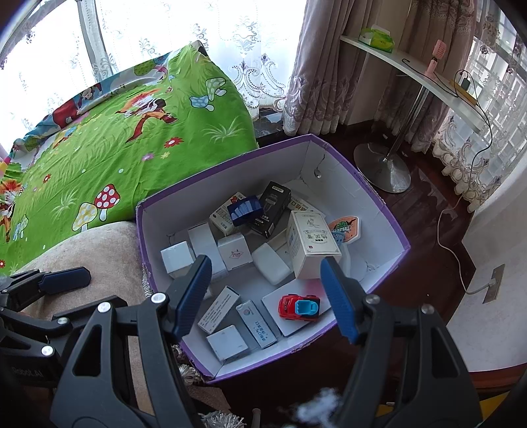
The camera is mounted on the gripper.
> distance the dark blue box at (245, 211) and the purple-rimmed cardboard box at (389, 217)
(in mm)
Somewhere around 208 mm.
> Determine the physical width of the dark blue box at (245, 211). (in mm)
49 mm or so.
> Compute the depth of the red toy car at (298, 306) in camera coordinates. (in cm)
Somewhere near 21.4 cm.
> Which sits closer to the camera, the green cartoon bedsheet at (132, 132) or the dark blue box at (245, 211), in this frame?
The dark blue box is closest.
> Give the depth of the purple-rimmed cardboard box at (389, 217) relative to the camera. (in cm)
Maybe 24.9 cm.
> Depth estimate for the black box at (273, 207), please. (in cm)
Estimated at 32.1 cm.
